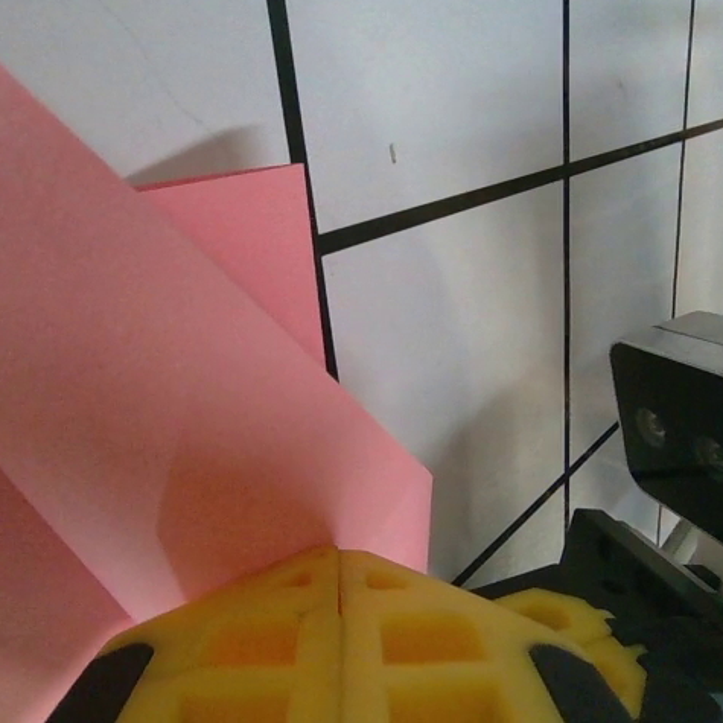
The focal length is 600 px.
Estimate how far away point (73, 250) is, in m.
0.075
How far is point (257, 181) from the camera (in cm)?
9.2
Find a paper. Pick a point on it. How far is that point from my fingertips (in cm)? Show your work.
Where the fingertips would meet: pixel (332, 580), depth ≈ 9.4 cm
Paper: pixel (181, 442), depth ≈ 8.5 cm
Forward = object depth - fingertip depth = 8.5 - 9.4 = -0.9 cm
Right of the fingertips ≈ -2.1 cm
Down from the fingertips ≈ -2.3 cm
Distance = √(forward² + right² + down²) = √((-0.9)² + (-2.1)² + (-2.3)²) = 3.2 cm
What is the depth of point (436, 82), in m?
0.125
